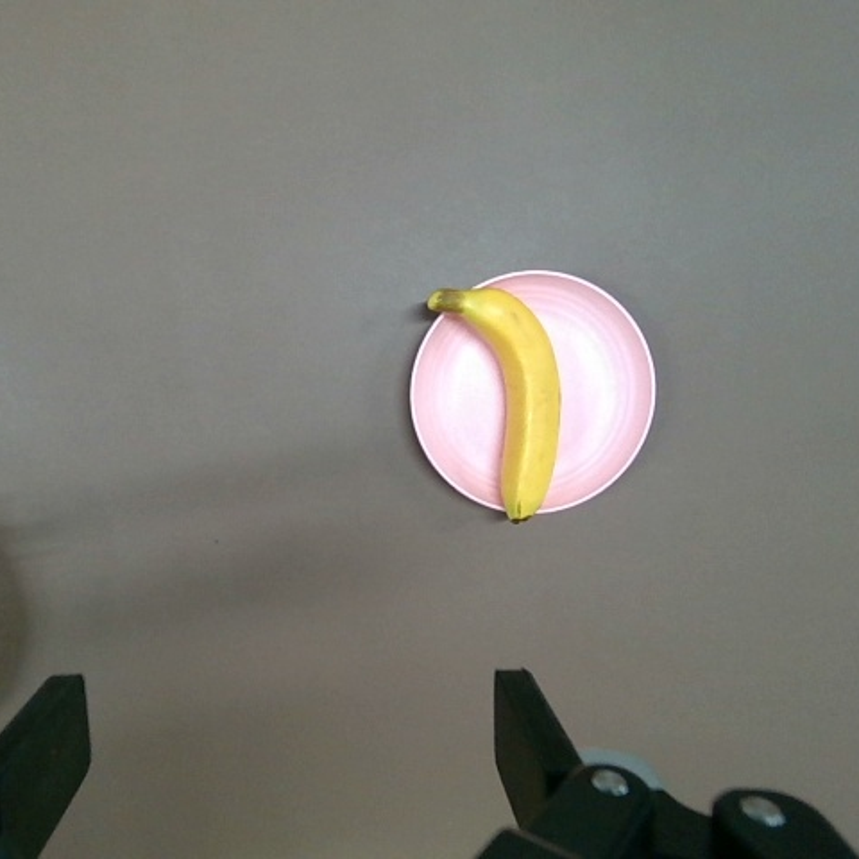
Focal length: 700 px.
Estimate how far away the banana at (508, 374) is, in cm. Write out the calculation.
True size ≈ 16.4 cm
Opposite edges: (476, 289), (549, 483)
Size in pixels = √((549 − 476)² + (483 − 289)²) = 207 px
Distance from the camera = focal length × true size ÷ size in pixels = 700 × 16.4 ÷ 207 = 55.5 cm
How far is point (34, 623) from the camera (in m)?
0.624
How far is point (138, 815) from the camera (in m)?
0.639
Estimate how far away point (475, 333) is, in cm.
56.8
